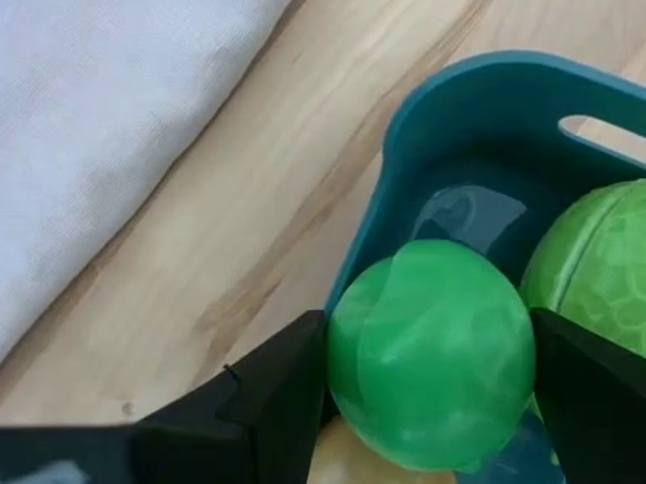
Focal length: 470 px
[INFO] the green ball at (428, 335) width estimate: 4 cm
